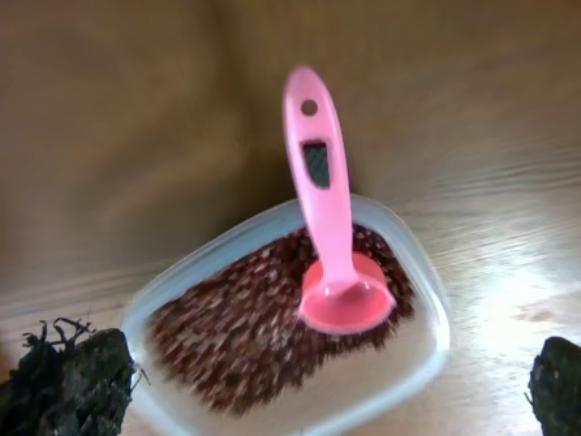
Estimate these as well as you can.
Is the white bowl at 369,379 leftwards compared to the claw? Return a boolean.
False

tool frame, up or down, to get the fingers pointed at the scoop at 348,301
Shift down.

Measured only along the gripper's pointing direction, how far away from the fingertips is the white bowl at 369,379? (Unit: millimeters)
96 millimeters more.

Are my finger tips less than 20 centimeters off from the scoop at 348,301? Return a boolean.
True

